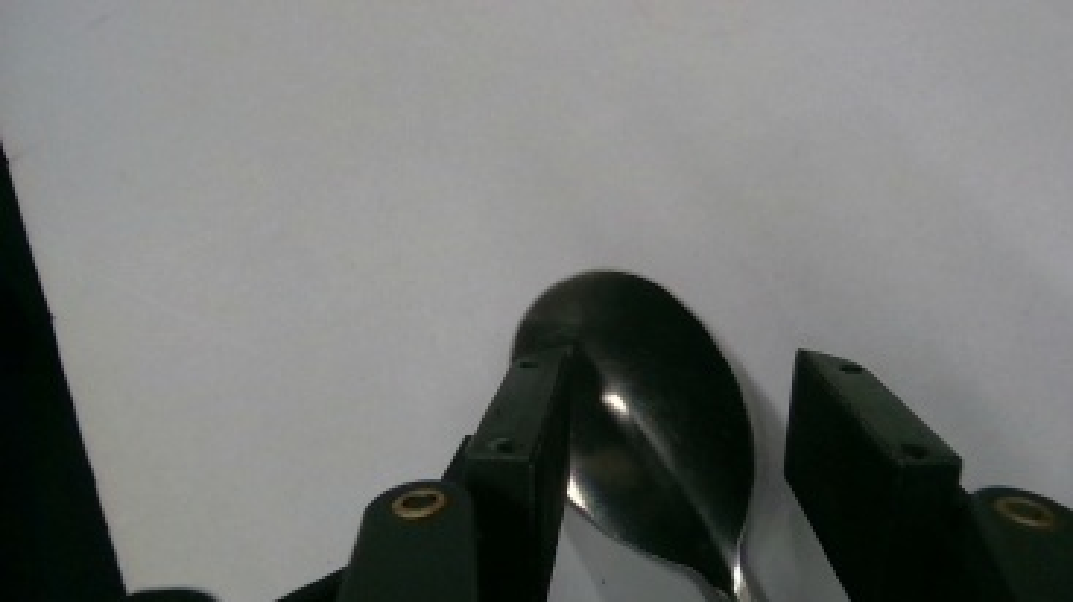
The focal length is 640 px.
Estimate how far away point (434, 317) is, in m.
0.122
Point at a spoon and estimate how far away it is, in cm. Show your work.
Pixel: (659, 483)
Edges: (599, 525), (751, 465)
Apparent size = √((751 − 599)² + (525 − 465)²) = 163 px
Actual size ≈ 2.3 cm
Depth = focal length × actual size ÷ apparent size = 640 × 2.3 ÷ 163 = 9.0 cm
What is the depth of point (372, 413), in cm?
11.5
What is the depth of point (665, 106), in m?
0.138
